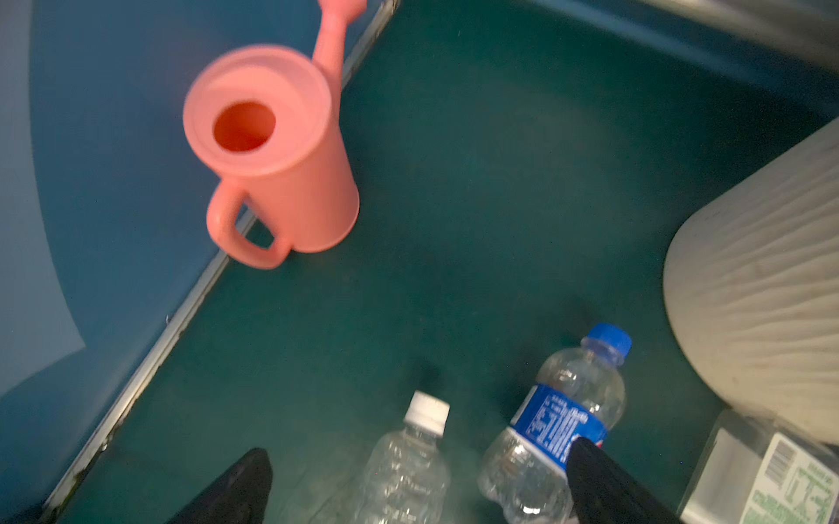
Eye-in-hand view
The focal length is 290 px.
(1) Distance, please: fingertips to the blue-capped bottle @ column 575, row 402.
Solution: 16.7 centimetres
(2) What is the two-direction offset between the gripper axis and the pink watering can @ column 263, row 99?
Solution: left: 9.5 centimetres, up: 10.5 centimetres
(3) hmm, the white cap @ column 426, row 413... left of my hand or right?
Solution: right
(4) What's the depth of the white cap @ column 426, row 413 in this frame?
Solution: 22.7 centimetres
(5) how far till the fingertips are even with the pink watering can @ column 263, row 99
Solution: 16.3 centimetres
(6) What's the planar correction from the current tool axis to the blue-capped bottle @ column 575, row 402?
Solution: right: 11.8 centimetres, down: 7.4 centimetres
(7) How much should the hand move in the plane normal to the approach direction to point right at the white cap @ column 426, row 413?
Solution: right: 1.3 centimetres, down: 9.4 centimetres
